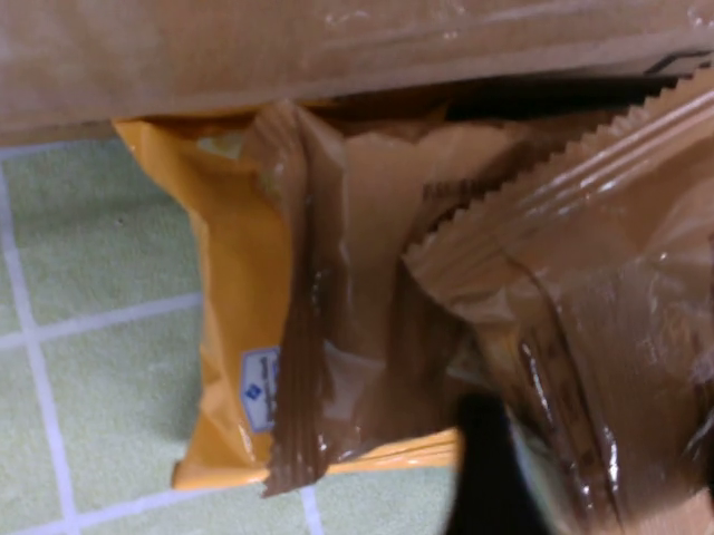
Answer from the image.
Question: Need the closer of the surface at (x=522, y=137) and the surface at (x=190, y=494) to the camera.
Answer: surface at (x=522, y=137)

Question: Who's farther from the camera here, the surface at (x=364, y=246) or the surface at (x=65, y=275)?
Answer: surface at (x=65, y=275)

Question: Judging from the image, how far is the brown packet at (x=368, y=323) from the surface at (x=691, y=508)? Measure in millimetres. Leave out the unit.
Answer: 54

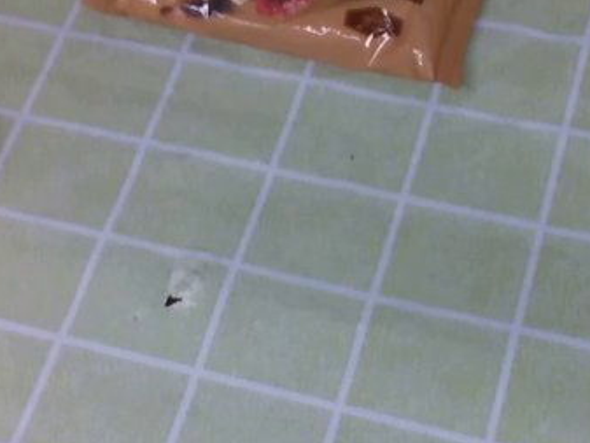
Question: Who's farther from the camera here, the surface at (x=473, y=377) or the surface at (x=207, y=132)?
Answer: surface at (x=207, y=132)

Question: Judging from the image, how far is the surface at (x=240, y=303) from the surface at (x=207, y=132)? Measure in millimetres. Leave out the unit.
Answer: 71

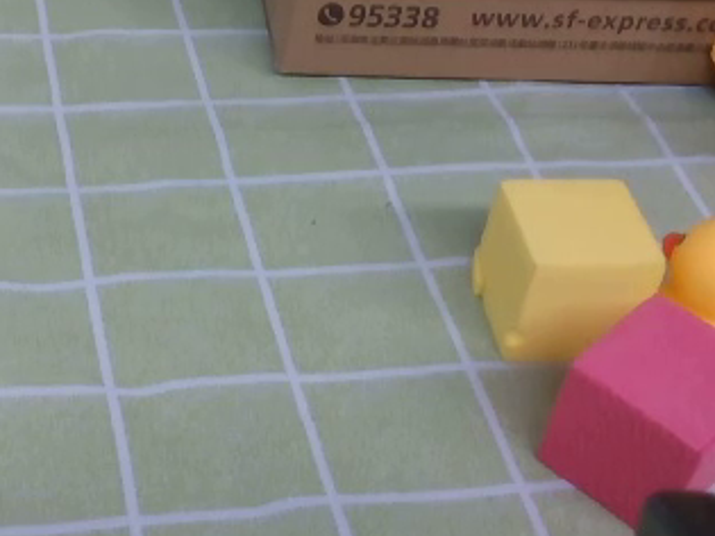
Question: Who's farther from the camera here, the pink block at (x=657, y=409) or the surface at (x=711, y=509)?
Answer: pink block at (x=657, y=409)

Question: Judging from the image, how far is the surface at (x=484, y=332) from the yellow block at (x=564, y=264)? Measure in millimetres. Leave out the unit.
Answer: 37

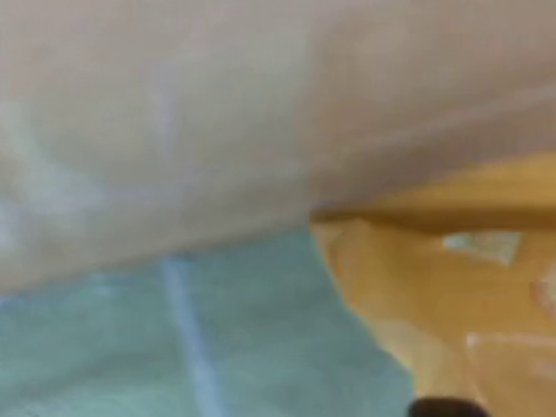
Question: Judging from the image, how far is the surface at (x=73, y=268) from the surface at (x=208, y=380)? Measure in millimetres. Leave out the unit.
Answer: 27

